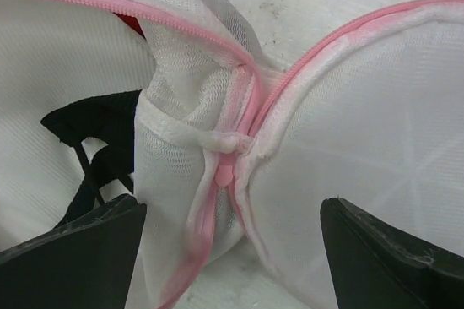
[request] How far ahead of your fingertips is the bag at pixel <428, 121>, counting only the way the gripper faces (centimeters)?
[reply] Roughly 4.2 centimeters
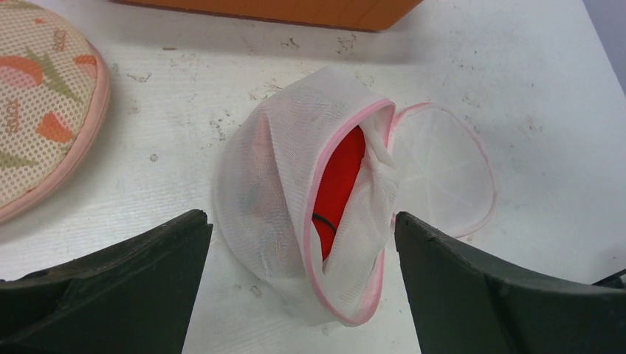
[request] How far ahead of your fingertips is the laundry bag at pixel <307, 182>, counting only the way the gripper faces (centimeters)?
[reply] Roughly 3.5 centimeters
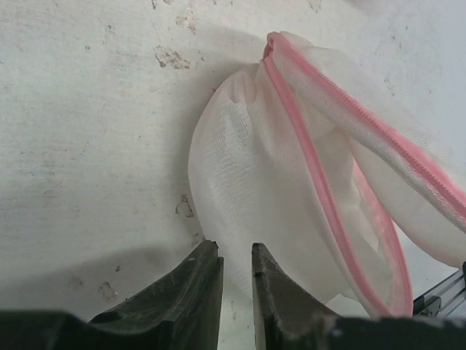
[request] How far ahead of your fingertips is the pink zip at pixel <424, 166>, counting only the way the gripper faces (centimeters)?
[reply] Roughly 1.8 centimeters
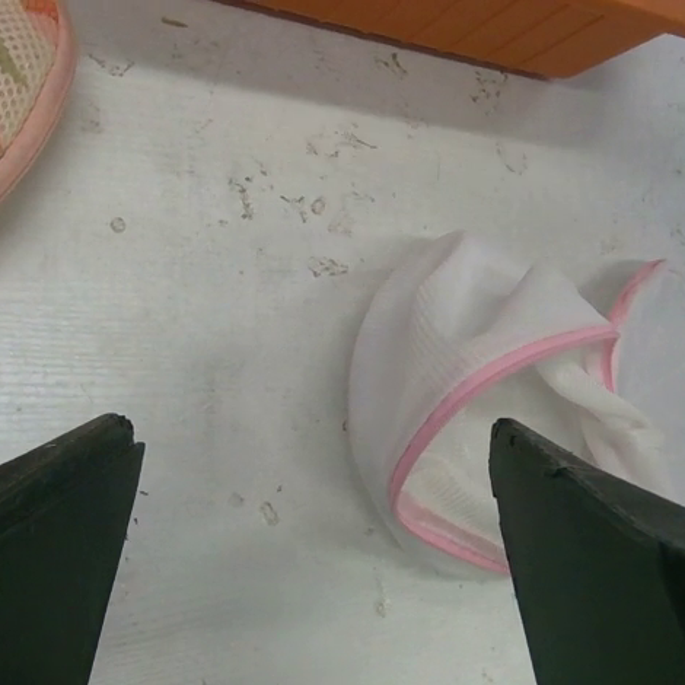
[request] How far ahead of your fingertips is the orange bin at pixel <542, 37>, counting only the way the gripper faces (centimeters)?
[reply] Roughly 28.0 centimeters
